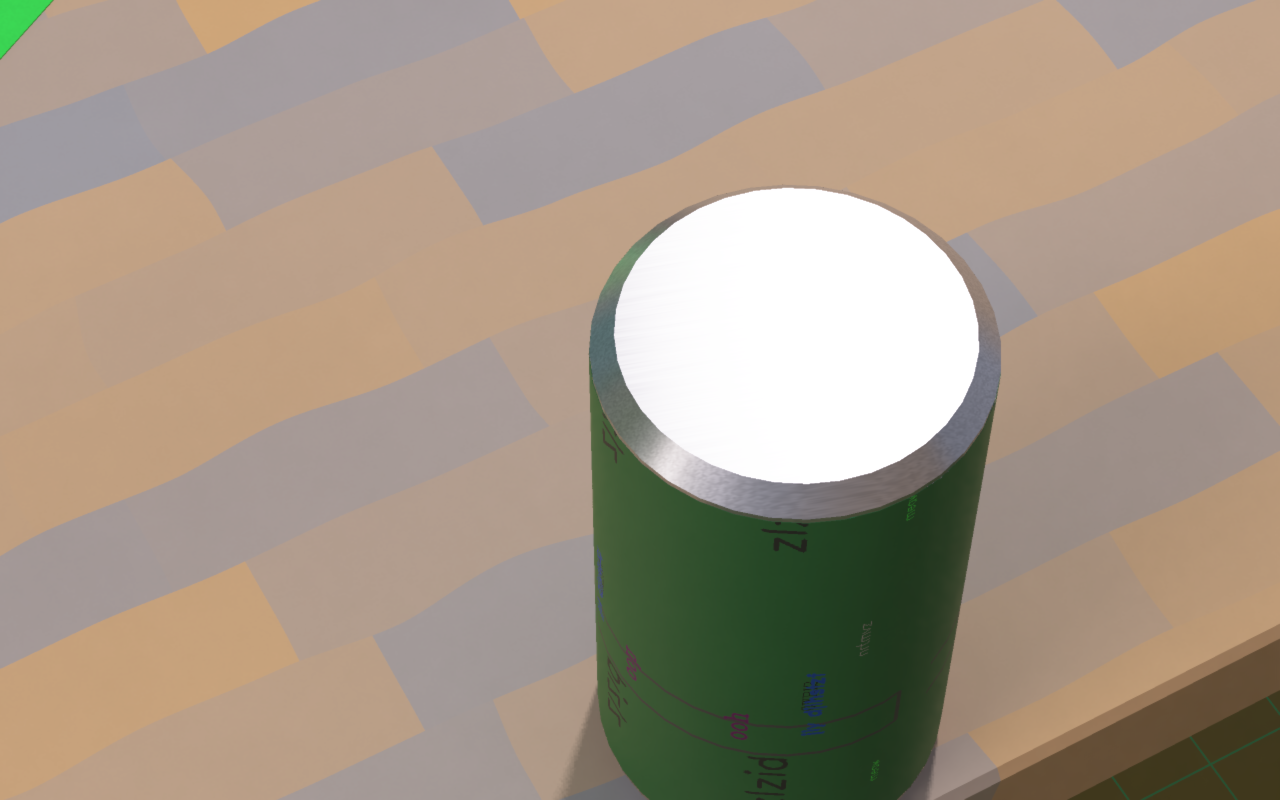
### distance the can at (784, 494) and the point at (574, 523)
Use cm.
14.4

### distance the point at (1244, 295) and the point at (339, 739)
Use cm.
21.4

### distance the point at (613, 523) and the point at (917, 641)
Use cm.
5.7

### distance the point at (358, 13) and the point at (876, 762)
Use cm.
23.4

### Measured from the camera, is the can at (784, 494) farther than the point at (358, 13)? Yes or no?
no

